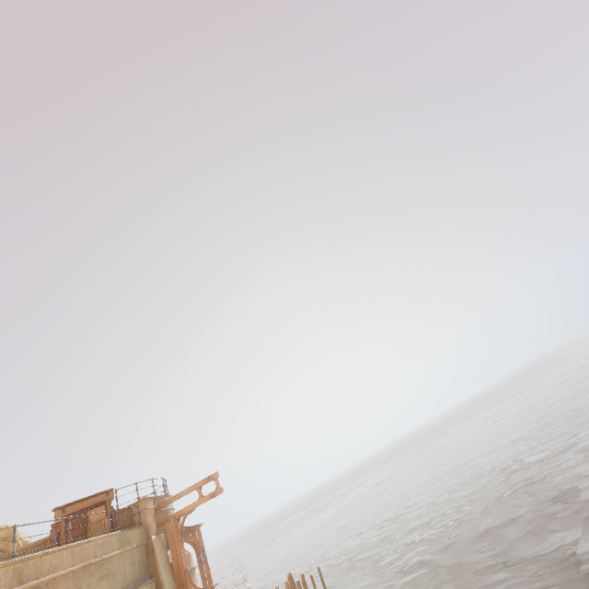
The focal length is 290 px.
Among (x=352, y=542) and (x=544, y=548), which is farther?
(x=352, y=542)

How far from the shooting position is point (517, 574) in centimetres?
1191

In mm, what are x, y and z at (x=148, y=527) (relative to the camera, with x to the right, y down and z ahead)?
(-6965, 11140, 14062)

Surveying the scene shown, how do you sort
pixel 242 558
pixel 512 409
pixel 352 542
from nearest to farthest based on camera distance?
pixel 352 542 → pixel 512 409 → pixel 242 558

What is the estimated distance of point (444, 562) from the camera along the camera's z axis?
16.1 meters

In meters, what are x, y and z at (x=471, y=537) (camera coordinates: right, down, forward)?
(10.31, 14.17, 17.14)

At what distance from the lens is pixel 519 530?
15023 mm

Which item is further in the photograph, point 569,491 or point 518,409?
point 518,409

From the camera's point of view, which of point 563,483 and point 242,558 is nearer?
point 563,483

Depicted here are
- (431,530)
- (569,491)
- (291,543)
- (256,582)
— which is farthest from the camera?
(291,543)

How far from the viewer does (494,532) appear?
16266mm

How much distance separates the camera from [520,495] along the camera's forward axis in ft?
62.3

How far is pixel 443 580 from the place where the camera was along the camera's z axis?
1455 centimetres

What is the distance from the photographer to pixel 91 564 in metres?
10.5

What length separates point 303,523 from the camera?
77.9 metres

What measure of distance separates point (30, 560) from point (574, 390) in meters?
60.4

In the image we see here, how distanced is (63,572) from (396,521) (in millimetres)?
30055

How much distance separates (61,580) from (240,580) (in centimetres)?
5270

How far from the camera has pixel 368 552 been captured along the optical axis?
25.0m

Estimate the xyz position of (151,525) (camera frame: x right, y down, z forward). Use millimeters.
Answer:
(-6925, 11200, 14250)

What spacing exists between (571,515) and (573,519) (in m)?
0.48

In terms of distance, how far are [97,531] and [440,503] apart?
27471 millimetres

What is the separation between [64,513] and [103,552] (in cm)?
328
